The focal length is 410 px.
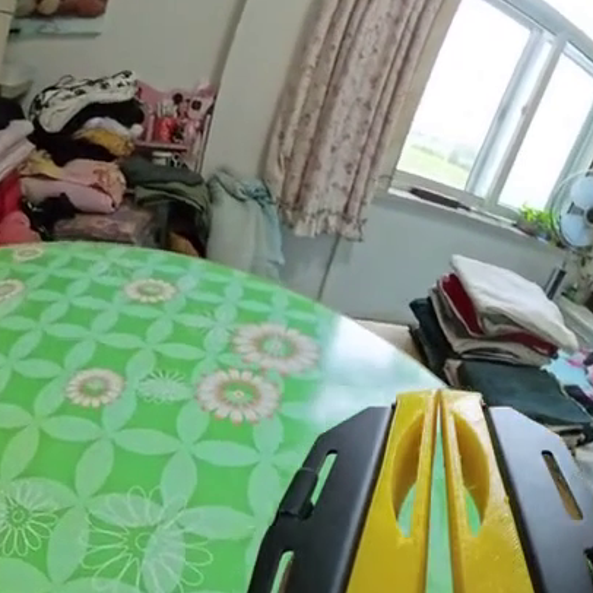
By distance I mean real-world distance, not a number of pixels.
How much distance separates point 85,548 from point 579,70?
3657 mm

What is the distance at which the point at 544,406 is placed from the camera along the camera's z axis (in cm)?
105.2

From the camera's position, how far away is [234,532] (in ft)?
1.014

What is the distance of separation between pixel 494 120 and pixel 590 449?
2358 mm

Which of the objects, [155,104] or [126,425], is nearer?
[126,425]

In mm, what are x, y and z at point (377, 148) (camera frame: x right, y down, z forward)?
(377, -778, 2088)

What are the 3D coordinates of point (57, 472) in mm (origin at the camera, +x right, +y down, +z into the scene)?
(-229, 140, 333)

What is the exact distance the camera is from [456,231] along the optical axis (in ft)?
8.356

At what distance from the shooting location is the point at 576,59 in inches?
93.52

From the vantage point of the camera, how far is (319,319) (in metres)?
0.708

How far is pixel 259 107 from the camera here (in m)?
2.030

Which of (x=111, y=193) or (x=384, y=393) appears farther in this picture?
(x=111, y=193)

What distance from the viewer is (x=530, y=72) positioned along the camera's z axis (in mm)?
2414

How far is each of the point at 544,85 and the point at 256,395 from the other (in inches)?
119.84

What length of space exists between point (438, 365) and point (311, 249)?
123.5cm

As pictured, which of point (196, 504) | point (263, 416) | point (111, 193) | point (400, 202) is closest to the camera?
point (196, 504)

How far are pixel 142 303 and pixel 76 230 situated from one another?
1.075 meters

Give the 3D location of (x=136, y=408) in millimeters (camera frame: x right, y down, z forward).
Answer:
(-177, 109, 428)

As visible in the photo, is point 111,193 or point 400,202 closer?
point 111,193

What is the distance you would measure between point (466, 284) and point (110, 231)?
1286 millimetres

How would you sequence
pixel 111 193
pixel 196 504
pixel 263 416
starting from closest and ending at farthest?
pixel 196 504
pixel 263 416
pixel 111 193

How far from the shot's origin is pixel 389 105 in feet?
6.620

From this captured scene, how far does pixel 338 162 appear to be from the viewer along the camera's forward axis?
6.718ft
